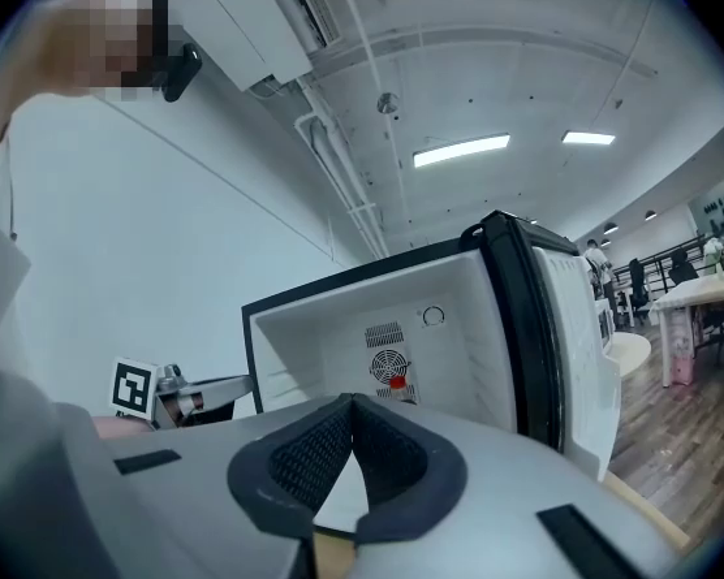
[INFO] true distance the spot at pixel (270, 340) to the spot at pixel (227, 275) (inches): 28.2
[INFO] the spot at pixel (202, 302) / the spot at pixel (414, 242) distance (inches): 187.3
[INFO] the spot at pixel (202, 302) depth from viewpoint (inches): 26.6
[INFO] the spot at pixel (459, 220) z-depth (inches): 179.7
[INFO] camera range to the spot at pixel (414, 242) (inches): 189.8
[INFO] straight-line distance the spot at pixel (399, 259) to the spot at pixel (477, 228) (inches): 4.0
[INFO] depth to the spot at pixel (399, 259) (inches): 9.9
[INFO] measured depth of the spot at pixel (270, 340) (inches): 13.3
